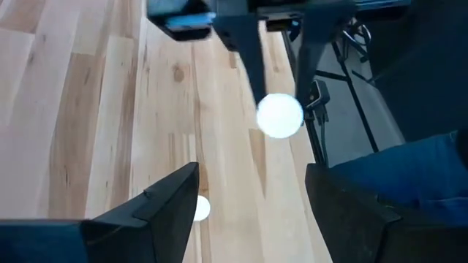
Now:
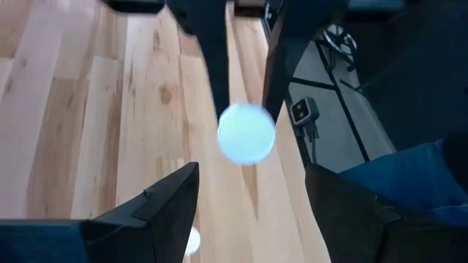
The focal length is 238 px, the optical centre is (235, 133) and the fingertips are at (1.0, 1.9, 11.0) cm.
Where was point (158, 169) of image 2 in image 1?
[170, 145]
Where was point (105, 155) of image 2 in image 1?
[120, 129]
